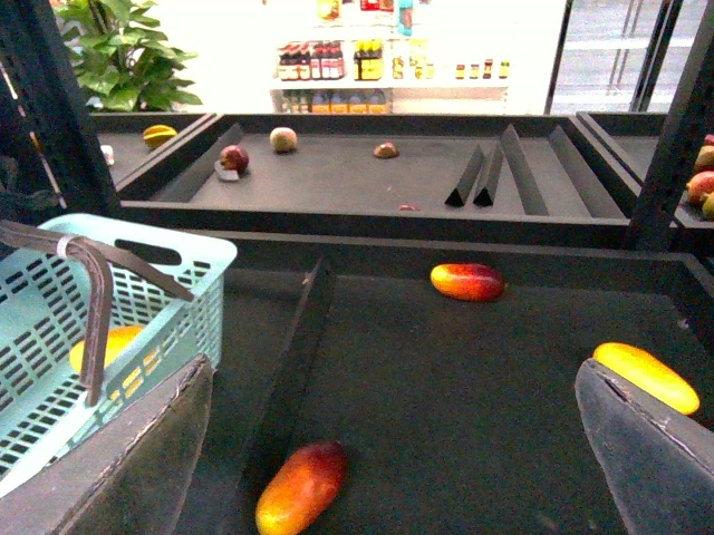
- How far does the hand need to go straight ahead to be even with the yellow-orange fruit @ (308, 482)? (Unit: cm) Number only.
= 20.8
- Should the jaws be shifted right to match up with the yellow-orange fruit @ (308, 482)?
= nope
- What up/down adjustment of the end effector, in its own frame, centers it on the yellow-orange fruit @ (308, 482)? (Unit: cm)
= down: 34.2
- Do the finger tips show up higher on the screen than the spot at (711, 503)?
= yep
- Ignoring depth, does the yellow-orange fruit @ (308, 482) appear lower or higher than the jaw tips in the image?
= lower
